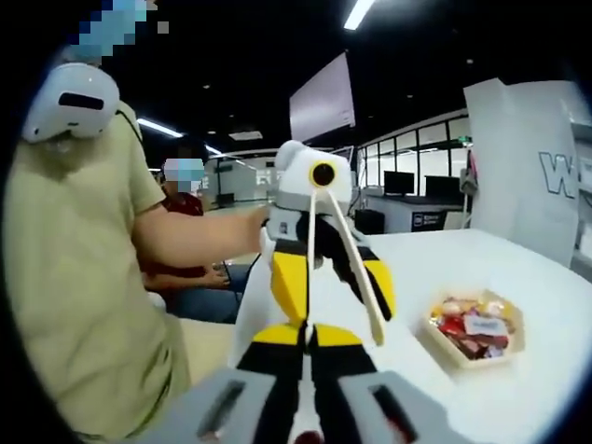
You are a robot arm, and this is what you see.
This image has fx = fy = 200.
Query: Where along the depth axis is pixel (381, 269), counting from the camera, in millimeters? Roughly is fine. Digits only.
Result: 125
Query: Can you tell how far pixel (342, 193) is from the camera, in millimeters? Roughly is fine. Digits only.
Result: 190
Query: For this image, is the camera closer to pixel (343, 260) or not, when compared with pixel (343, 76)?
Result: yep
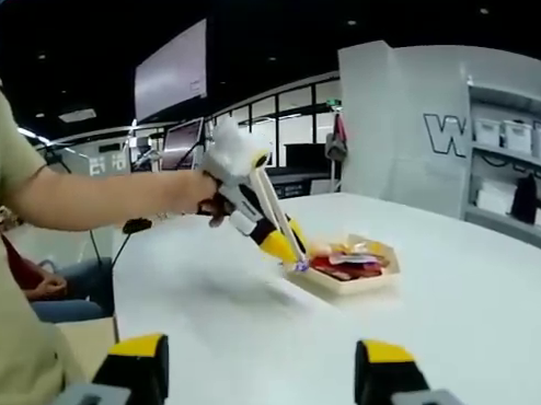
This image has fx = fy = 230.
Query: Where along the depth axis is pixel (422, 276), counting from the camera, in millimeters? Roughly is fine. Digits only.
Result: 354
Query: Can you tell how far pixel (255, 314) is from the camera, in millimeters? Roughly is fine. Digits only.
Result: 275
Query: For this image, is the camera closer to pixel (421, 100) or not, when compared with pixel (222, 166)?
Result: nope
